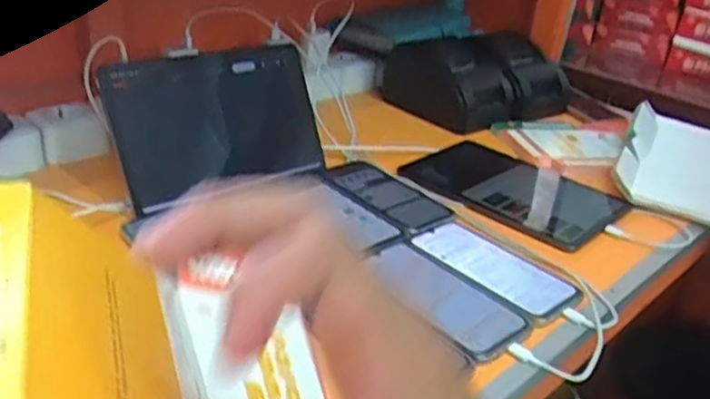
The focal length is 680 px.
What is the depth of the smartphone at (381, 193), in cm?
80.8
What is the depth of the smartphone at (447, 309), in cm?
62.8
